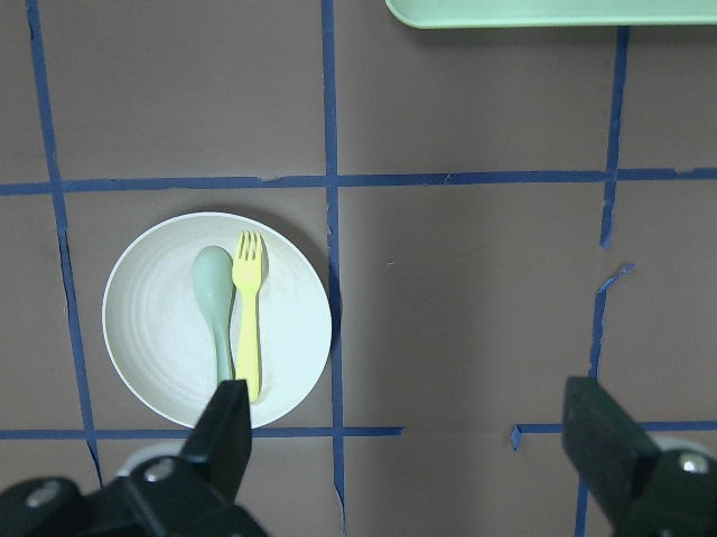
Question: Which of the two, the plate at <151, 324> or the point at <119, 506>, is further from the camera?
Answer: the plate at <151, 324>

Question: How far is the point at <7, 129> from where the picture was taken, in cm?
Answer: 43.8 centimetres

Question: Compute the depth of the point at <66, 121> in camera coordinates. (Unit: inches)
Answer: 17.2 inches

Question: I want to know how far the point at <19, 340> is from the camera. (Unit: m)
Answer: 0.480 metres

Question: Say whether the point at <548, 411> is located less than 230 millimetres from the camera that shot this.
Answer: no

